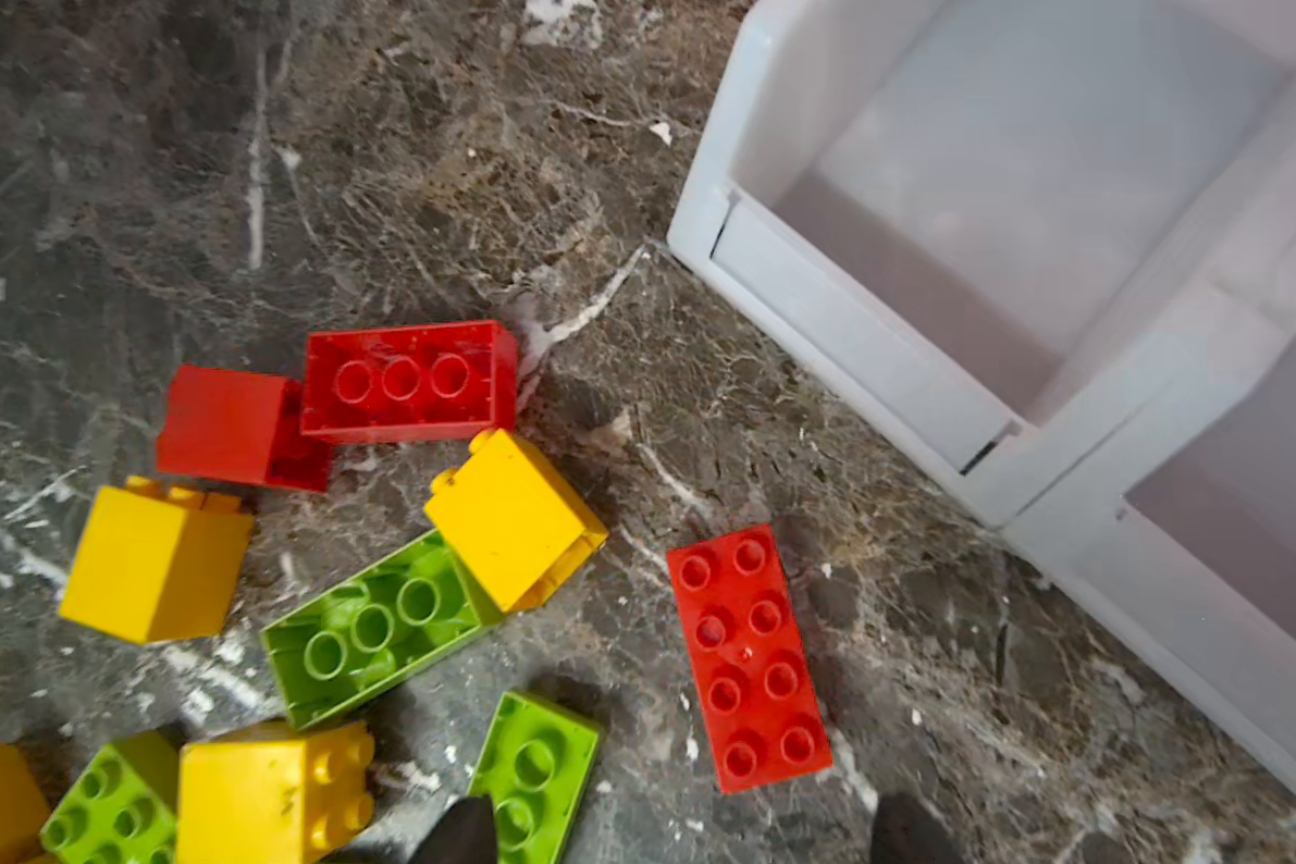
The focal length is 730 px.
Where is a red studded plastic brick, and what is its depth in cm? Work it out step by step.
Position in the image: (768, 744)
Edge pixels: (693, 673), (801, 645)
Size in the image = sqrt((801 - 693)^2 + (673 - 645)^2) = 112 px
Actual size: about 3.1 cm
Distance from the camera = focal length * actual size / size in the image = 730 * 3.1 / 112 = 20.2 cm
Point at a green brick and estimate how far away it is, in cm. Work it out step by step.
Position in the image: (370, 631)
Edge pixels: (346, 580), (403, 679)
Size in the image = sqrt((403 - 346)^2 + (679 - 580)^2) = 114 px
Actual size: about 3.4 cm
Distance from the camera = focal length * actual size / size in the image = 730 * 3.4 / 114 = 21.8 cm
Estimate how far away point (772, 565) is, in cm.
21.0
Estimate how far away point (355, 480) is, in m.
0.250
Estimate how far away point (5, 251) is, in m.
0.285
